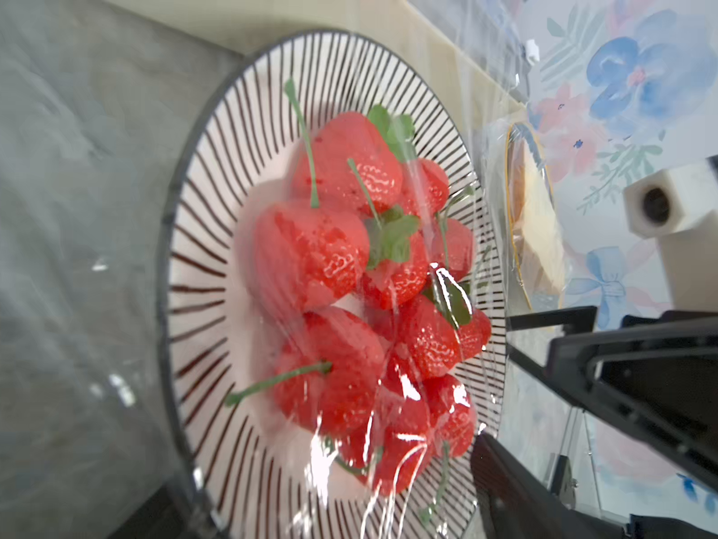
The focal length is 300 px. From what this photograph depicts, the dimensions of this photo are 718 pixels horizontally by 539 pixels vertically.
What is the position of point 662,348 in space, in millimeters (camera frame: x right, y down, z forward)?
(112, 27, 112)

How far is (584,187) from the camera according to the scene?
52.0cm

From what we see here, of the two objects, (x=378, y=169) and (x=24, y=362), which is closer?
(x=24, y=362)

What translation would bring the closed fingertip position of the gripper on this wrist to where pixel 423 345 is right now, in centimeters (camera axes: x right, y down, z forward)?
(2.9, -2.2, 3.4)

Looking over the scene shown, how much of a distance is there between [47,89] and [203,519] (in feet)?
0.373

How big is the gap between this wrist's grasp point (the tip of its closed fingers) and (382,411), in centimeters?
1.9

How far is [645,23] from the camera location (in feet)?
1.447

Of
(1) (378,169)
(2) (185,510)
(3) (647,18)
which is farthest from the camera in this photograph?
(3) (647,18)

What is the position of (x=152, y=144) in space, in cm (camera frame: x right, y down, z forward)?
(-6.6, -3.7, 9.6)

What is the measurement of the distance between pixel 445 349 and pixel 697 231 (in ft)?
0.482

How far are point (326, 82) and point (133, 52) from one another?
0.063 m

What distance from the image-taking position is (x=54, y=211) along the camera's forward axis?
7.8cm

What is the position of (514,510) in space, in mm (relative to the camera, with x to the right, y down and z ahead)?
(37, 54, 72)

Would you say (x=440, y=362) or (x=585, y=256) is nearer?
(x=440, y=362)

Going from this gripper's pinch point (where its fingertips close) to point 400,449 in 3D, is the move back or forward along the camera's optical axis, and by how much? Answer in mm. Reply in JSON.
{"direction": "forward", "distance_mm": 21}

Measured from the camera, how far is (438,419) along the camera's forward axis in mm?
130

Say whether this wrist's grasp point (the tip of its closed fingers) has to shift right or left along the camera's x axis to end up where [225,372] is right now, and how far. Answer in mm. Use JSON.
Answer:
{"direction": "left", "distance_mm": 38}

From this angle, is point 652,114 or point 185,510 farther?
point 652,114

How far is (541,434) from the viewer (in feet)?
1.222

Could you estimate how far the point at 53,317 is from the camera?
0.247 ft

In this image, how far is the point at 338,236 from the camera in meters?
0.099

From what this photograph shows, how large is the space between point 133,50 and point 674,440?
8.76 inches

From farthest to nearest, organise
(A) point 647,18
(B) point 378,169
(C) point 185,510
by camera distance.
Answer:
(A) point 647,18 → (B) point 378,169 → (C) point 185,510

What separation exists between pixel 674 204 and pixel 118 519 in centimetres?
25.5

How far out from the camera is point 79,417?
0.076 m

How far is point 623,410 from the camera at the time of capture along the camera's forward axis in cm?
11.7

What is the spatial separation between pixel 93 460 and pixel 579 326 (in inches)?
10.14
